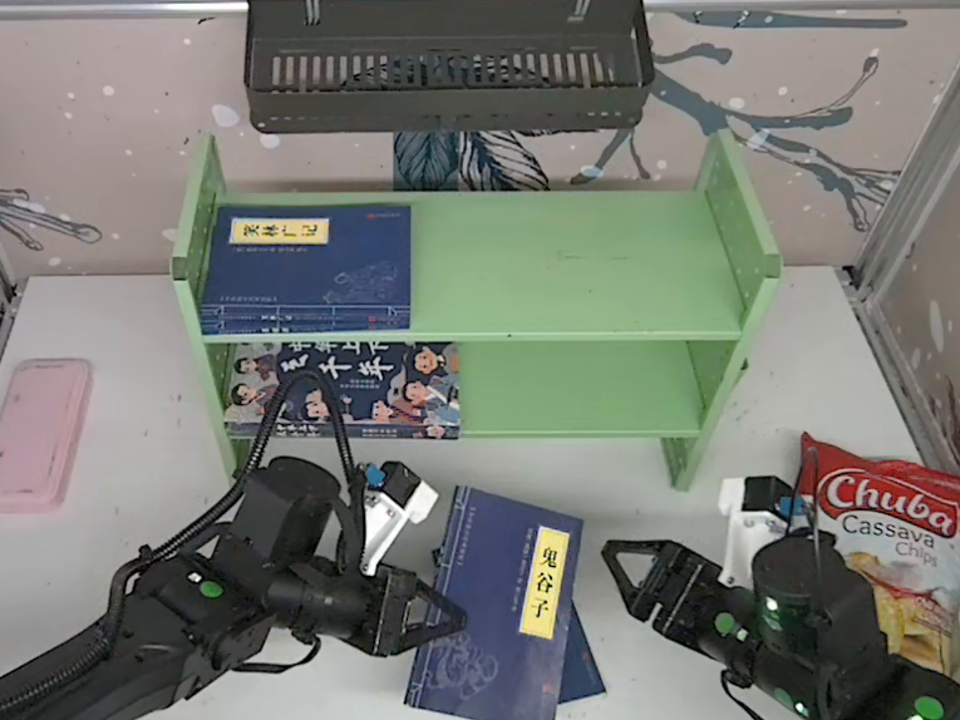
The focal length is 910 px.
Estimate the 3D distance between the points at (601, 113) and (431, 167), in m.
0.276
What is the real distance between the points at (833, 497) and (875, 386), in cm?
24.1
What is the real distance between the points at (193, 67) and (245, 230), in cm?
27.6
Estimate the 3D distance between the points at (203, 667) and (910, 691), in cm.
44.4
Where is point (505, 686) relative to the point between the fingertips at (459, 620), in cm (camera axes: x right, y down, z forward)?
3.6, 5.2, -1.1
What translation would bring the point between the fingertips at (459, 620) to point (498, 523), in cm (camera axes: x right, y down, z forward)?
3.4, -7.9, 0.9
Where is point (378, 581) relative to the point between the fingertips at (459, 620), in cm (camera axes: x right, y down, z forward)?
-6.8, -4.9, -6.6
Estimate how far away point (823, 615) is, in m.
0.564
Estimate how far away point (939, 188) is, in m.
1.120
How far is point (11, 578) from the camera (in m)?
0.956
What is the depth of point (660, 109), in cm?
107.7
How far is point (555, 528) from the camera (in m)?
0.801
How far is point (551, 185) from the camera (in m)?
1.178
